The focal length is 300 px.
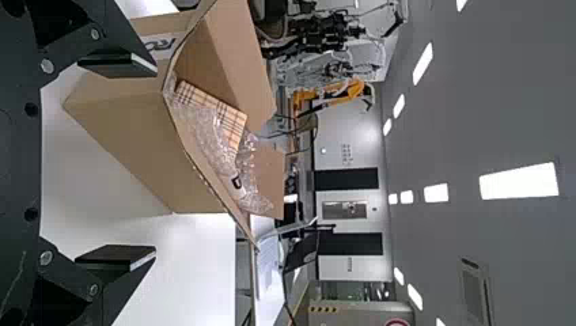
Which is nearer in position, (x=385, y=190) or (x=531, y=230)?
(x=531, y=230)

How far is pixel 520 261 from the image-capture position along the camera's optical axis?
110.36 inches

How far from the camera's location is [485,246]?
352.6 cm

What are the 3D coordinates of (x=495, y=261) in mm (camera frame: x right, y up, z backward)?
(2337, -1134, -3296)

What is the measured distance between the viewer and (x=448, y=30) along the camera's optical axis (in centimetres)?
425.8

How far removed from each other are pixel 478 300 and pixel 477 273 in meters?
0.340

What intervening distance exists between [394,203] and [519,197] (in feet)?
18.942

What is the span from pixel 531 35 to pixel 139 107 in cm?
328.4

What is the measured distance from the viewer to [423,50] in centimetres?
544.0

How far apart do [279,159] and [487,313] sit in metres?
4.236

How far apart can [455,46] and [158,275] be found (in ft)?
15.628

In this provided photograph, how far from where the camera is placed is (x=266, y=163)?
54.9 cm

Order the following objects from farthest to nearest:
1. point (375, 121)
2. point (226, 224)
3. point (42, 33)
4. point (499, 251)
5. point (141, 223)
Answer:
point (375, 121)
point (499, 251)
point (226, 224)
point (141, 223)
point (42, 33)

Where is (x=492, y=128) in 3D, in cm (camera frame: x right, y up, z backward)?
(224.3, 36.6, -321.0)

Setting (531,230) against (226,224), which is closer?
(226,224)

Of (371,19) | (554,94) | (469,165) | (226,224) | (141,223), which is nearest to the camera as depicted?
(141,223)

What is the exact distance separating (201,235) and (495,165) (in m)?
3.559

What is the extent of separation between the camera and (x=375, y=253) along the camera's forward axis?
29.949 ft

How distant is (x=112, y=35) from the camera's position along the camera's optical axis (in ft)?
0.451

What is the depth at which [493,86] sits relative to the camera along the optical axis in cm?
312.5

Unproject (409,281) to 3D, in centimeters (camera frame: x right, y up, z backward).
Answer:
(304.3, -303.5, -735.8)

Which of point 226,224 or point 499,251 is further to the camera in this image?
point 499,251

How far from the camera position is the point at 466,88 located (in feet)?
12.383
